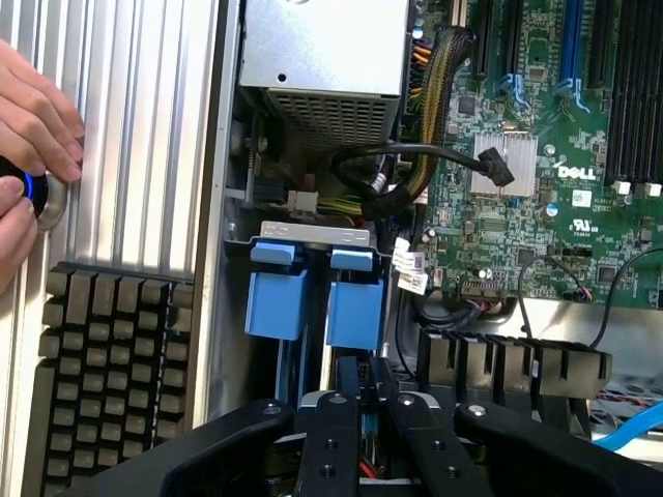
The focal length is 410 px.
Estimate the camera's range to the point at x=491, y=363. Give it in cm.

21.9

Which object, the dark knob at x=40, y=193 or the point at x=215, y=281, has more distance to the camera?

dark knob at x=40, y=193

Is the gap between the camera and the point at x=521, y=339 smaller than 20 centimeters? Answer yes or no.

no

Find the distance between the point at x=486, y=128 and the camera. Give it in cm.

29.0

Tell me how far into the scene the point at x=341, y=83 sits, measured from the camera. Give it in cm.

15.3

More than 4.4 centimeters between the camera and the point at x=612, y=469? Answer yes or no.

yes

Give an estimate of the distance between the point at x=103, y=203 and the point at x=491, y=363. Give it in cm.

31.4

